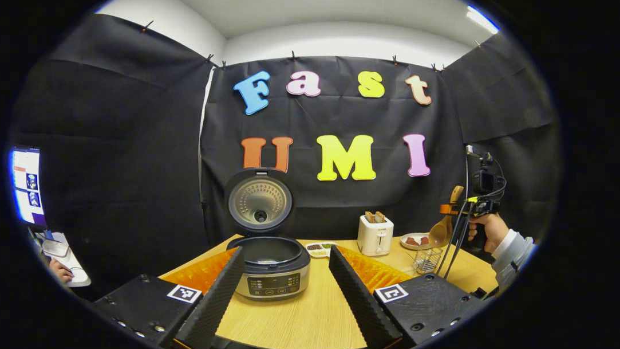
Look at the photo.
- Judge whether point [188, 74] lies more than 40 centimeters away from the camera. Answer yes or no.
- yes
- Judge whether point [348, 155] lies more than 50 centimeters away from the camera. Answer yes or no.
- yes
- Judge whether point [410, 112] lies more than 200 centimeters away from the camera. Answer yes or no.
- no
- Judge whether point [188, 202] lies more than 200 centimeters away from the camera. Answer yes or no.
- no
